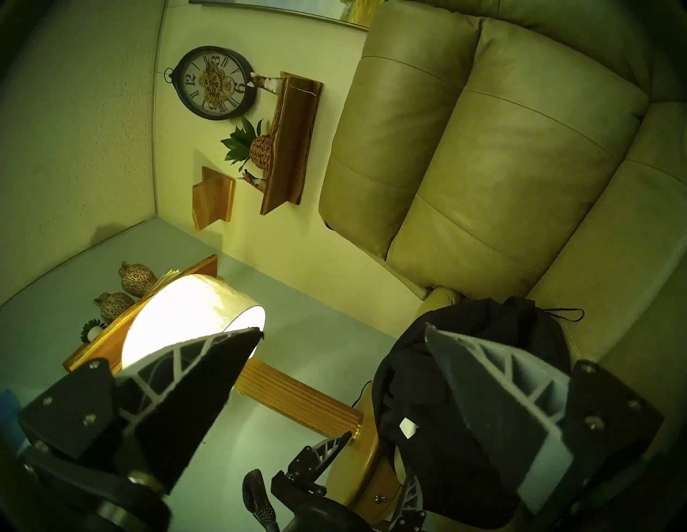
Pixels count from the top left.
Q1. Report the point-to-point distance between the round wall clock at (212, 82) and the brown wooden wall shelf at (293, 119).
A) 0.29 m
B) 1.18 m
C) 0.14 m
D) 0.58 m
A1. D) 0.58 m

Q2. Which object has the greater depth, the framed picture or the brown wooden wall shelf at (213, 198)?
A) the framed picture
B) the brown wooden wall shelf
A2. B) the brown wooden wall shelf

